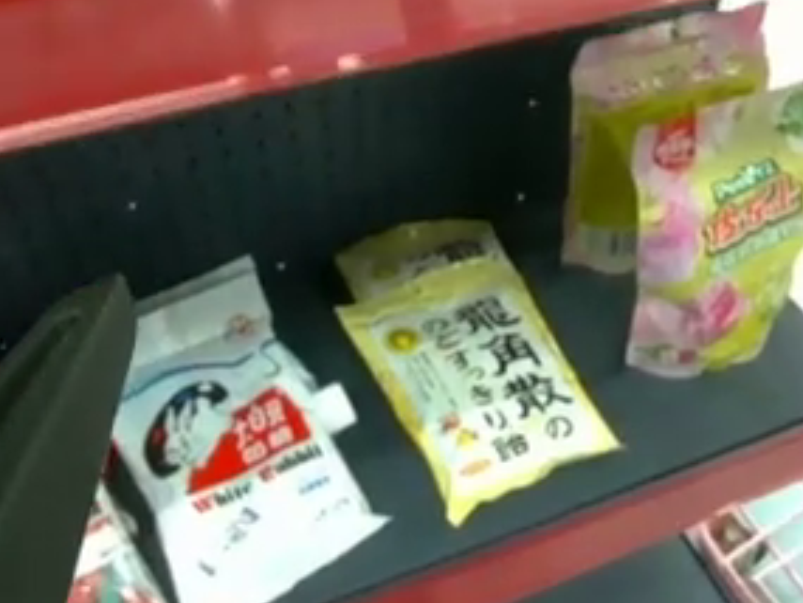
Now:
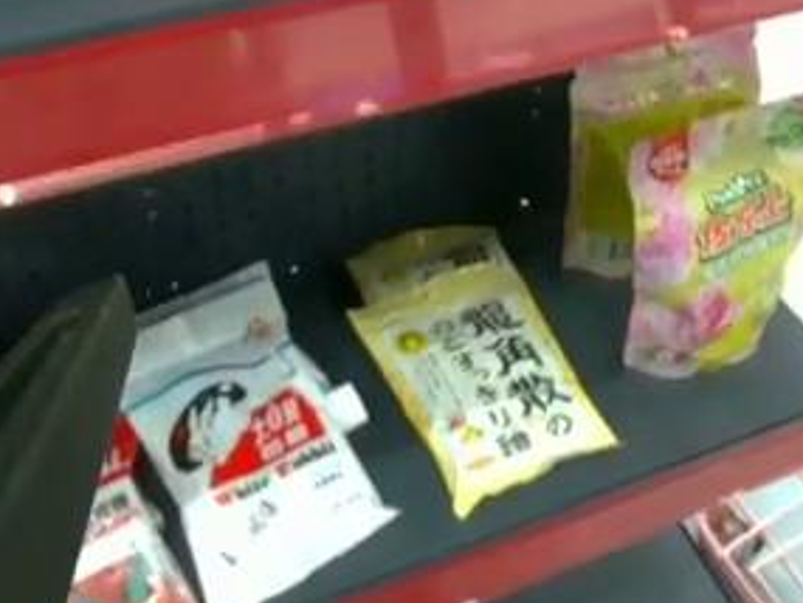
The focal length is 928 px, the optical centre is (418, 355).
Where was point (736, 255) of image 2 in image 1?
[745, 248]
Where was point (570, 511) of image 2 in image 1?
[570, 518]
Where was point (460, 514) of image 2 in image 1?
[454, 521]
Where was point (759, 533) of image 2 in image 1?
[762, 541]
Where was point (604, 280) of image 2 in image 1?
[605, 276]
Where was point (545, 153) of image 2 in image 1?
[542, 146]
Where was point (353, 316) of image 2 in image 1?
[341, 313]
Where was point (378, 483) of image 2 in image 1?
[367, 488]
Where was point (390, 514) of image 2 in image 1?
[379, 521]
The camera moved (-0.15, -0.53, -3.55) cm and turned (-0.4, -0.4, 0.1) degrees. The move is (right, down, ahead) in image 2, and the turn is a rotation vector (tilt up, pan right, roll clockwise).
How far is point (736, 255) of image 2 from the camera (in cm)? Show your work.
Match in image 1: (745, 248)
Lens distortion: small
Without the rotation = (745, 248) rotated by (0.4, 0.4, -0.1) degrees = (752, 241)
Shift in x = 752 - 736 = 16 px
Pixels from centre = 752 - 418 = 334 px
Depth = (focal length * move right - pixels from centre * move ahead) / shift = (928 * (-0.15) - 334 * (-3.55)) / 16 = (-139.2 - (-1185.7)) / 16 = 1046.5 / 16 = 65.4 cm
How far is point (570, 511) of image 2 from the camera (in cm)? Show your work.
Match in image 1: (570, 518)
Lens distortion: small
Without the rotation = (570, 518) rotated by (0.4, 0.4, -0.1) degrees = (577, 511)
Shift in x = 577 - 570 = 7 px, too small to triangulate
Depth by eye ≈ 64.0 cm
